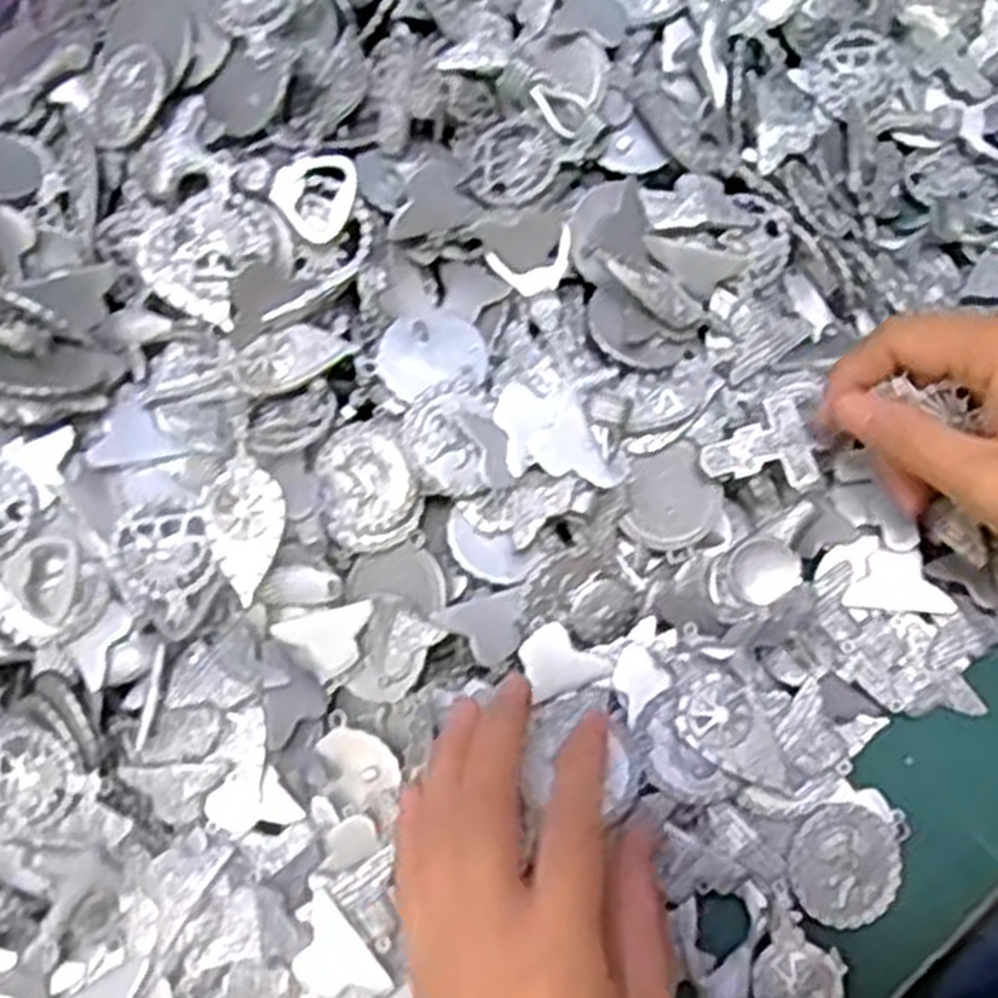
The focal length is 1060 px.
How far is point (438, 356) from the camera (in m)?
0.359
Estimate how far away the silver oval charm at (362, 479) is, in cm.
35.9
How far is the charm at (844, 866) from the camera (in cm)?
34.0
